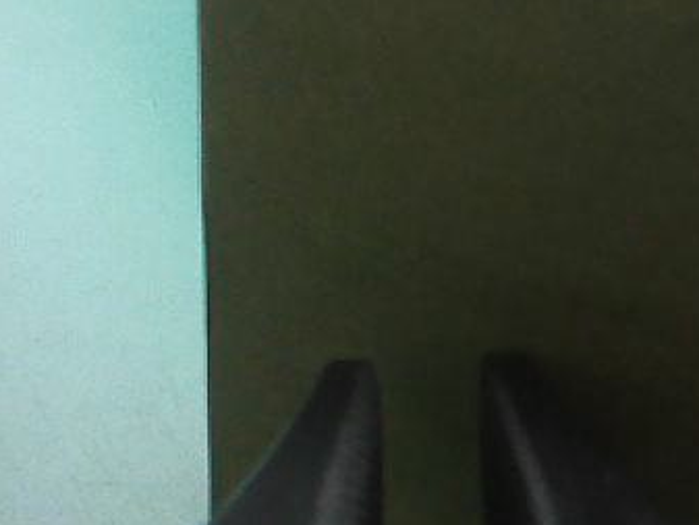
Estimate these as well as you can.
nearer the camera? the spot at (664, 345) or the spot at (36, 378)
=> the spot at (664, 345)
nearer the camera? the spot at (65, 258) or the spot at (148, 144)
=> the spot at (65, 258)
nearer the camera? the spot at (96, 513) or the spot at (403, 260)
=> the spot at (403, 260)
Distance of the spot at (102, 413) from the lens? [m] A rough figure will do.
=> approx. 0.54 meters
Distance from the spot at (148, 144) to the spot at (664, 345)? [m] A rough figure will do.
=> approx. 0.61 meters
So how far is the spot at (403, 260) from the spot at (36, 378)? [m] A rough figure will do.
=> approx. 0.43 meters
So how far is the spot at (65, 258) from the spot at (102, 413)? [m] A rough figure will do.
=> approx. 0.09 meters
